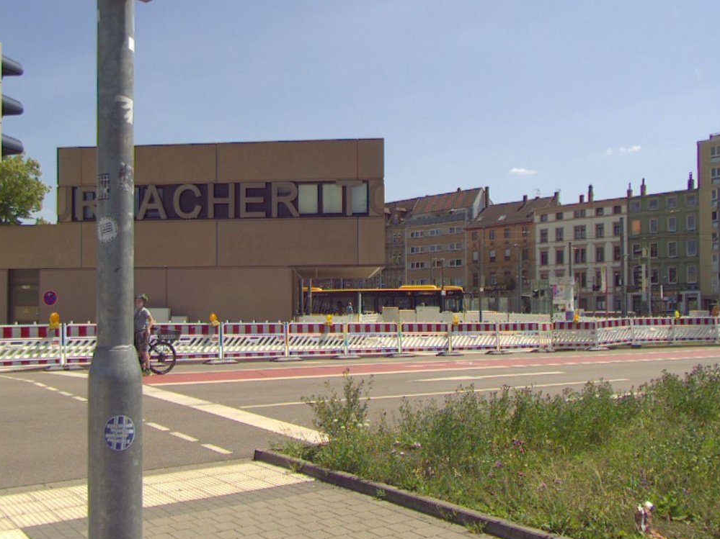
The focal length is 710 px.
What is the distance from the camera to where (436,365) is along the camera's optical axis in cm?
1688

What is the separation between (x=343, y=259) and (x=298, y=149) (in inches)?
174

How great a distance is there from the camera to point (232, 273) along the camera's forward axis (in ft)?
88.7

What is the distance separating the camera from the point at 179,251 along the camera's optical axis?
27.0 metres

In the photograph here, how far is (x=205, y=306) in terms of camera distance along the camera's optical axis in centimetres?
2690

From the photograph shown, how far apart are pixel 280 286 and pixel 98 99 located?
25.2 meters

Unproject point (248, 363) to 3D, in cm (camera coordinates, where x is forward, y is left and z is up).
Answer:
(1638, 263, -211)

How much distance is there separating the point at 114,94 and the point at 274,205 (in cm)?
2802

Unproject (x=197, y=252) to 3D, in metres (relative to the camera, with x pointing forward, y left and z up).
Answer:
(26.97, 6.31, 0.67)

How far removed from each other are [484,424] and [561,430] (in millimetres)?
701

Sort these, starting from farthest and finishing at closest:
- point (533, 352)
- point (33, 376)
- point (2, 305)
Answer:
point (2, 305) → point (533, 352) → point (33, 376)

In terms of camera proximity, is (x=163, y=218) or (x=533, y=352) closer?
(x=533, y=352)

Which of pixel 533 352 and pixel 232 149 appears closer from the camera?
pixel 533 352

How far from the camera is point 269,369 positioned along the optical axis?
14.7 meters

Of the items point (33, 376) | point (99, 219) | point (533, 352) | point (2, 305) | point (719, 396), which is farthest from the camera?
point (2, 305)

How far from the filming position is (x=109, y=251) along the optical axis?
1983 millimetres

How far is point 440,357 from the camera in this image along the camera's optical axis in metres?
19.4

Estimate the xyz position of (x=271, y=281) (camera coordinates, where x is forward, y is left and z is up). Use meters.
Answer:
(27.05, 3.43, -0.45)

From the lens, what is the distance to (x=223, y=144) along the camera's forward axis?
27234mm

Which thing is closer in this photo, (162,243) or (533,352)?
(533,352)

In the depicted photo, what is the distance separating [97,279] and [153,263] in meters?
26.0

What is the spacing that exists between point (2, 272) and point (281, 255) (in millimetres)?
11206

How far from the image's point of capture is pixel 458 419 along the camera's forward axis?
235 inches
